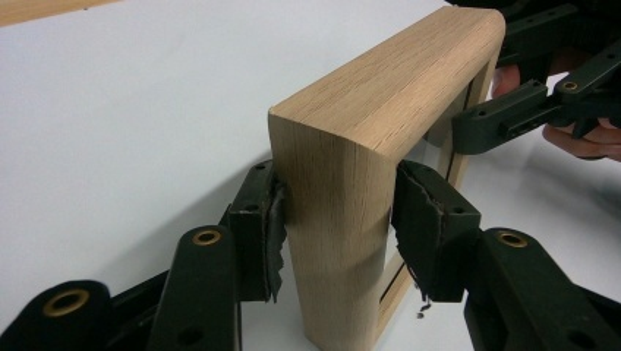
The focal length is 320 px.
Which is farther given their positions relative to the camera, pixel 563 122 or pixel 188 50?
pixel 188 50

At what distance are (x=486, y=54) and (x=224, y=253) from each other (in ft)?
0.37

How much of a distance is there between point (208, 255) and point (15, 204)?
0.15m

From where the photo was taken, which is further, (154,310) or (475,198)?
(475,198)

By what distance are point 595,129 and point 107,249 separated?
278 millimetres

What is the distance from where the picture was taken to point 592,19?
16.6 centimetres

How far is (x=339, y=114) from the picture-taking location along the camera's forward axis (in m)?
0.07

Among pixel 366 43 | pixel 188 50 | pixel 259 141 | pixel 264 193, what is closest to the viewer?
pixel 264 193

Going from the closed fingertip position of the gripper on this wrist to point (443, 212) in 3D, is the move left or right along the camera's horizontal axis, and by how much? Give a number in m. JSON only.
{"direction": "right", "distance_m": 0.019}

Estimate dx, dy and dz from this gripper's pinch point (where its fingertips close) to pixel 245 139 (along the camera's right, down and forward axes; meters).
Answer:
(-0.054, -0.032, 0.101)

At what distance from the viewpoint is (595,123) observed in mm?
178

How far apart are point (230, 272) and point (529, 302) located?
2.01 inches

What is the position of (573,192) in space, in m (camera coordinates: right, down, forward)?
(0.225, 0.014, 0.270)

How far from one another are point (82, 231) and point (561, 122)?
0.25 m

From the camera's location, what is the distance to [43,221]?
154mm

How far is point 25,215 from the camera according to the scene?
0.503 ft

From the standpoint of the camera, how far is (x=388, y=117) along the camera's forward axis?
73 millimetres

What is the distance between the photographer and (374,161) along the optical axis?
0.226 feet

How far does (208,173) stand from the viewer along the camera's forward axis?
0.19 metres

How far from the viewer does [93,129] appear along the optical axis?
7.49 inches

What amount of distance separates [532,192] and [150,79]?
0.31 m

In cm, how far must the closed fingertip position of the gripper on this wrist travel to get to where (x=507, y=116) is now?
9.7

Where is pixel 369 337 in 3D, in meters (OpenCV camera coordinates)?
(0.023, 0.064, 0.125)

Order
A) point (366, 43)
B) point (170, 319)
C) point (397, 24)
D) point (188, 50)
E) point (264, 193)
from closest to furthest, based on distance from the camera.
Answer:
point (170, 319)
point (264, 193)
point (188, 50)
point (366, 43)
point (397, 24)

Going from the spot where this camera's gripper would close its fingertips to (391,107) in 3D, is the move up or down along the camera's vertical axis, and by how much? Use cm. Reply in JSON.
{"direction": "up", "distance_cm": 2.3}

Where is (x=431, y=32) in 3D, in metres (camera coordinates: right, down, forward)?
(0.042, -0.050, 0.110)

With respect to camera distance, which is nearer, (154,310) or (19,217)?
(154,310)
